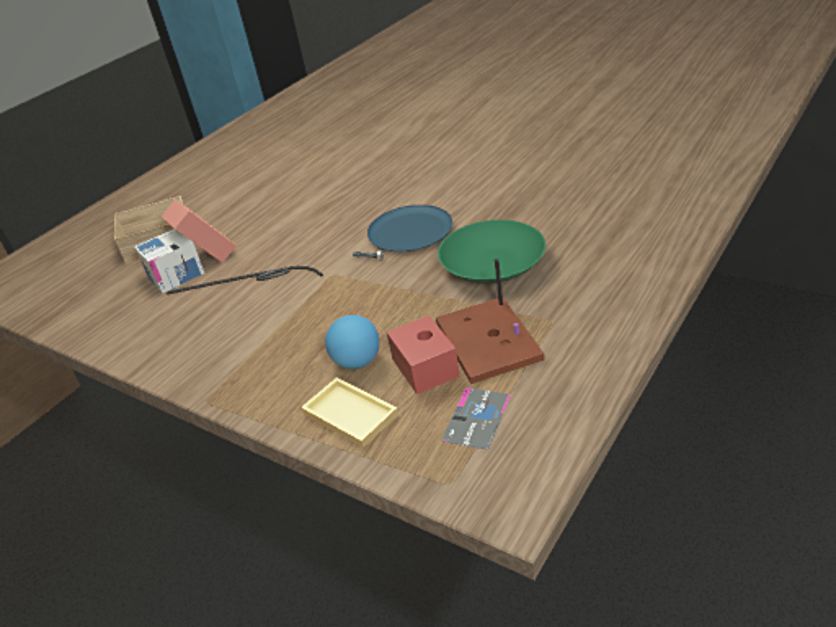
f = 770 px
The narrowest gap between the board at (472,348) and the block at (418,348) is 0.3 in.
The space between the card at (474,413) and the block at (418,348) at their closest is 0.9 in.
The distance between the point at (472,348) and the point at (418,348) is 3.0 in.
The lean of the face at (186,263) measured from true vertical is 0 deg.
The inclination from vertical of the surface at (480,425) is 90 deg.
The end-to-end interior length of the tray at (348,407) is 3.5 in.
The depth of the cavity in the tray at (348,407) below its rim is 0.3 in.
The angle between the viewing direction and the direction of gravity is 53 deg.
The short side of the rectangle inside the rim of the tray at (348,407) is 2.0 in.
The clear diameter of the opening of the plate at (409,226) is 5.2 in.
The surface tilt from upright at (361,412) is 90 deg.
